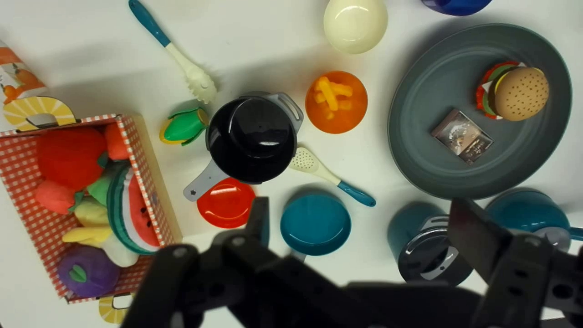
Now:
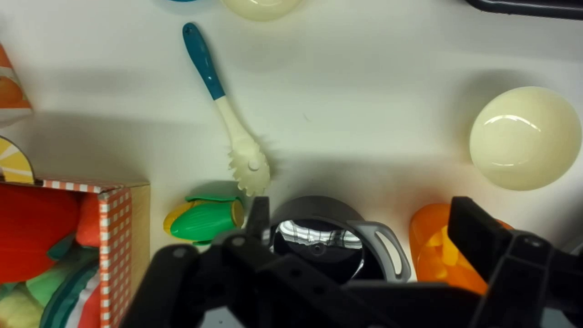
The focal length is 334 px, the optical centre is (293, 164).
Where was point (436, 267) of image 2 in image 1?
[326, 113]
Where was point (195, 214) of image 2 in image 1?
[176, 124]
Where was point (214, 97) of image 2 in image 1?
[164, 45]
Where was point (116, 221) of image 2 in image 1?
[130, 134]
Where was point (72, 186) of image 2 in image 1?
[98, 117]
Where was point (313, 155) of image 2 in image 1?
[239, 67]
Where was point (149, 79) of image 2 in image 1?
[118, 44]
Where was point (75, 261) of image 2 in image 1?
[113, 171]
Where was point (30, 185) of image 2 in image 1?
[73, 124]
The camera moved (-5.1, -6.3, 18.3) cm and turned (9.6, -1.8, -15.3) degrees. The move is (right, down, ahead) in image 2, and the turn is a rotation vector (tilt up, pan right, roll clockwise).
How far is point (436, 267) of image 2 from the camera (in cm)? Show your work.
Match in image 1: (326, 113)
Lens distortion: small
With the camera's turn undone = (326, 113) rotated by (-9.6, 1.8, 15.3) degrees = (341, 180)
Disparity in x = 341 - 436 = -95 px
Pixels from centre = 341 - 293 = 48 px
Depth = (focal length * move right - pixels from centre * move ahead) / disparity = (334 * (-5.1) - 48 * 18.3) / (-95) = (-1703.4 - 878.4) / (-95) = -2581.8 / (-95) = 27.2 cm
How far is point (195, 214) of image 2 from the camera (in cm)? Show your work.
Match in image 1: (176, 124)
Lens distortion: small
With the camera's turn undone = (176, 124) rotated by (-9.6, 1.8, 15.3) degrees = (196, 152)
Disparity in y = 152 - 214 = -62 px
Pixels from centre = 152 - 164 = -12 px
Depth = (focal length * move down - pixels from centre * move ahead) / disparity = (334 * (-6.3) - (-12) * 18.3) / (-62) = (-2104.2 - (-219.6)) / (-62) = -1884.6 / (-62) = 30.4 cm
